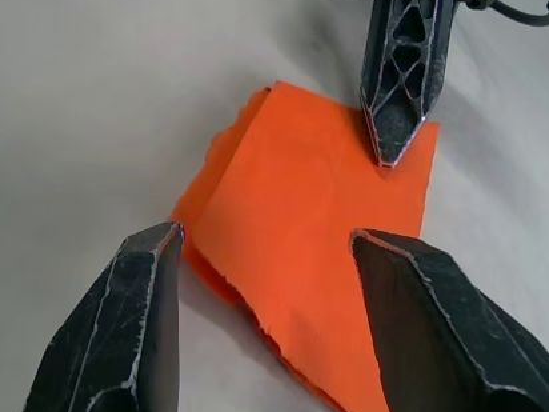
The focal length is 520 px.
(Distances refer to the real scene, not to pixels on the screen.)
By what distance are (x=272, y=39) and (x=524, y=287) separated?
13.0cm

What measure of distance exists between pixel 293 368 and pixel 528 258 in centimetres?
13.2

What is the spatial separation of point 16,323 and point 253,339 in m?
0.054

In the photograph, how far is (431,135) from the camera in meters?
0.205

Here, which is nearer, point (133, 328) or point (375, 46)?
point (133, 328)

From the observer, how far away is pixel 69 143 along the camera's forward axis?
113 mm

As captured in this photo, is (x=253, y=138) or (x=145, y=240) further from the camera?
(x=253, y=138)

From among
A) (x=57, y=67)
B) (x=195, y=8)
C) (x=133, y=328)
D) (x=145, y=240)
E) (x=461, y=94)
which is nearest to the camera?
(x=133, y=328)

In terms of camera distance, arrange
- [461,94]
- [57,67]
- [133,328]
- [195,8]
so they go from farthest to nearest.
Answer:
[461,94], [195,8], [57,67], [133,328]

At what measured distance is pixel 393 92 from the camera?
178 mm

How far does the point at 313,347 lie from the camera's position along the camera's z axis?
0.128 metres

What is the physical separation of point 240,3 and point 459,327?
0.469ft

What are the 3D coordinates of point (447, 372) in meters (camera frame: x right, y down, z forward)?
(0.021, 0.020, 0.066)

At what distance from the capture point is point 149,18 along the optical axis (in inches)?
5.69

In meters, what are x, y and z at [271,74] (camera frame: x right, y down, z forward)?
(-0.001, -0.044, 0.171)

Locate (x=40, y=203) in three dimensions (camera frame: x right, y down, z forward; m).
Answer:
(-0.048, 0.000, 0.103)

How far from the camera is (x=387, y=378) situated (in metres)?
0.083

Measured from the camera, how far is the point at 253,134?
0.145 metres

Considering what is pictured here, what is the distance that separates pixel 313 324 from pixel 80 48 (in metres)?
0.089

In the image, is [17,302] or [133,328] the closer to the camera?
[133,328]

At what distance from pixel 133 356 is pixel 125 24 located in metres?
0.104

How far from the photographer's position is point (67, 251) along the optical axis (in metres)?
0.103

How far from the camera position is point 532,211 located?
235 millimetres
